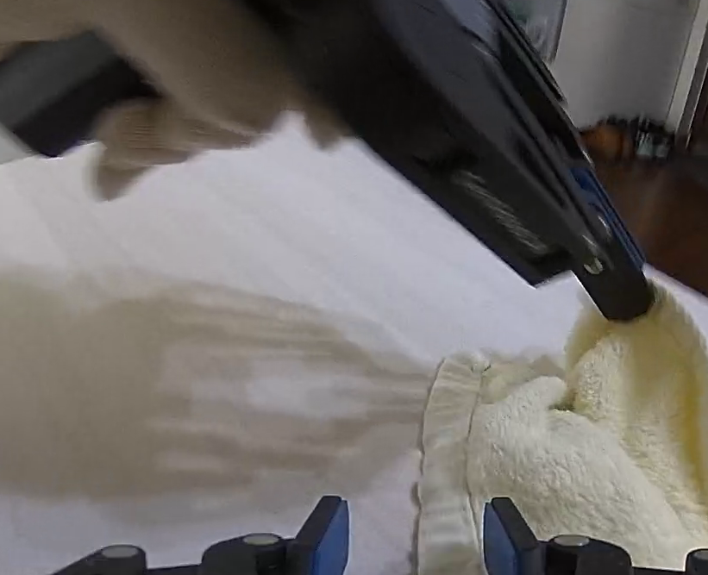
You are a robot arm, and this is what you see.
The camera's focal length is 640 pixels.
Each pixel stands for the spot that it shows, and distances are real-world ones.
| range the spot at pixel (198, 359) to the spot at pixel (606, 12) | 2617 mm. |
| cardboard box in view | No. |
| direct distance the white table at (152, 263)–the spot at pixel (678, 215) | 2348 mm. |
